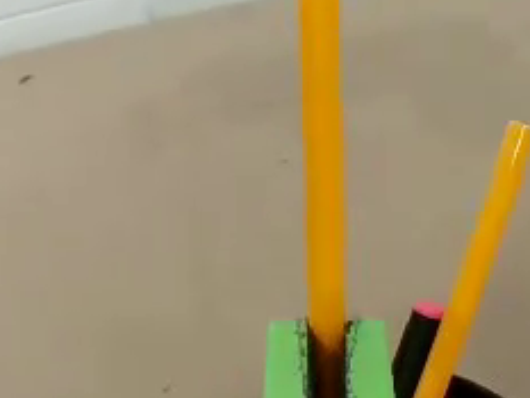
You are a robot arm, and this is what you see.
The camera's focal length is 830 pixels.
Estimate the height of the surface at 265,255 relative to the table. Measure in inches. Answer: 0.0 inches
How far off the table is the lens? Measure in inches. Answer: 10.2 inches
